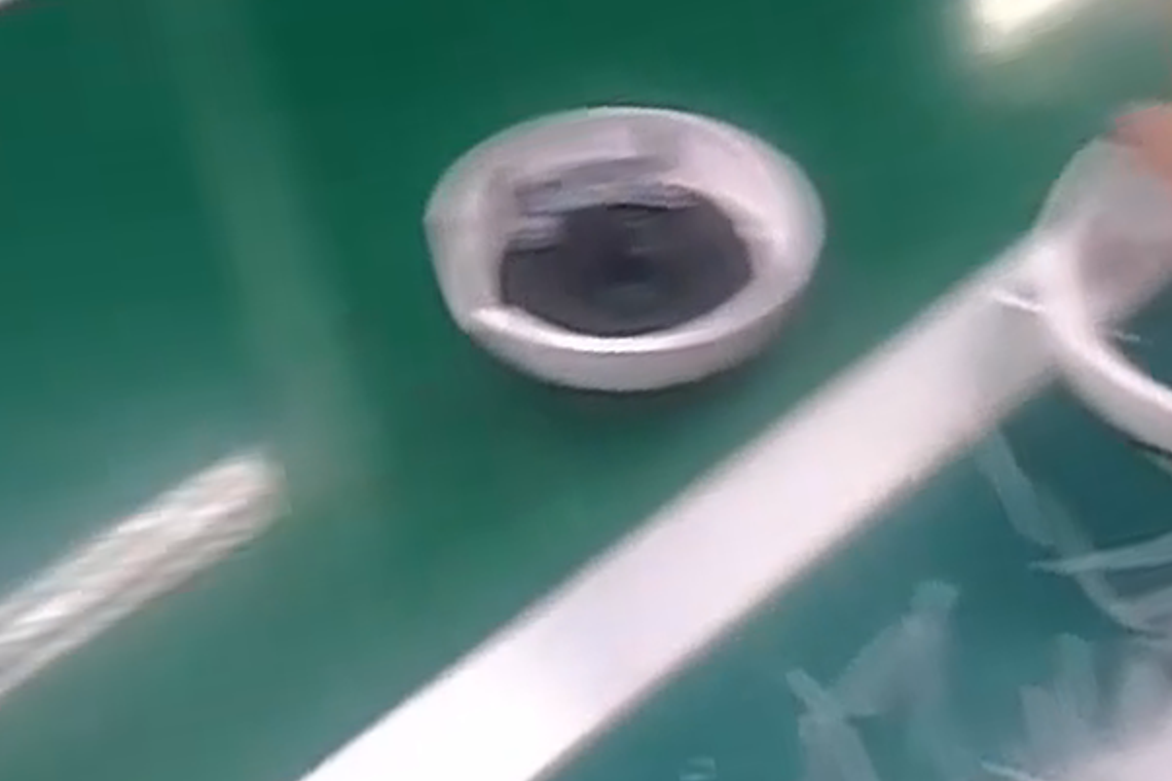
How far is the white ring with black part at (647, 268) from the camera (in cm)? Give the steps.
Edge pixels: (425, 243), (825, 243)
Actual size ~ 14.0 cm
Size in the image = 825 - 425 = 400 px
Focal length ~ 1560 px
Depth = focal length * actual size / size in the image = 1560 * 14.0 / 400 = 54.6 cm
